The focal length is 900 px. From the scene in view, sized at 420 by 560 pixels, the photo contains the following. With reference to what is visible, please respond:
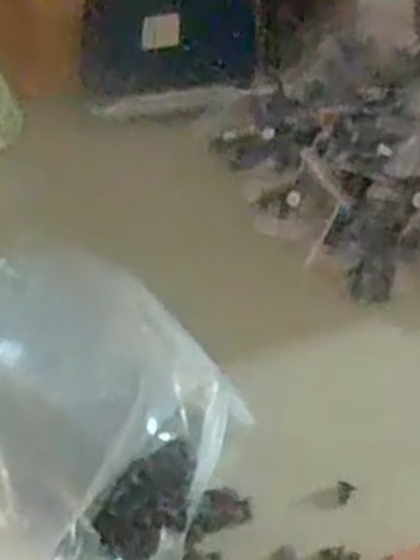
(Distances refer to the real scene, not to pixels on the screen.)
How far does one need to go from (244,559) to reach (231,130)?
1.108ft

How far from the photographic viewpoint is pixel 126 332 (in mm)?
507

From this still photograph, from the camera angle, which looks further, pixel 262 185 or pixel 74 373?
pixel 262 185

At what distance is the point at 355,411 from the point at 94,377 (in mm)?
155

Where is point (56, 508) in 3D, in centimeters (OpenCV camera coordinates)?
(-8.2, 12.1, 47.0)

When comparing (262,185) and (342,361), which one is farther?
(262,185)

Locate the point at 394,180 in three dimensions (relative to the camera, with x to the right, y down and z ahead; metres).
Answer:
(0.120, -0.063, 0.590)

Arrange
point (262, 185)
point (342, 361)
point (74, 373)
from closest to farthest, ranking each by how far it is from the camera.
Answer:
1. point (74, 373)
2. point (342, 361)
3. point (262, 185)

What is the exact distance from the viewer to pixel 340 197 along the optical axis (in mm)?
595

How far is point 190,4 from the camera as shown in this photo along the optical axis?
0.754 m

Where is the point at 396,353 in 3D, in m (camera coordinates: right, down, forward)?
(0.115, 0.045, 0.552)

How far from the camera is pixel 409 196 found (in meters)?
0.588

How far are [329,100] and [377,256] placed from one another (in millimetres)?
133

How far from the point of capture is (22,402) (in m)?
0.491

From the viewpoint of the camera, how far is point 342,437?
52.0 centimetres

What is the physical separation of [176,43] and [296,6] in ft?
0.327

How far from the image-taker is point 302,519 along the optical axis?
19.45 inches

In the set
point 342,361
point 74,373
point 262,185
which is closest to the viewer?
point 74,373

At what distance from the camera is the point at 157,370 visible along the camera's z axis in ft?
1.661

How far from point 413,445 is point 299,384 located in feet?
0.260

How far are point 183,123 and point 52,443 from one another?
0.314 m

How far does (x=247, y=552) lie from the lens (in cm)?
48.7
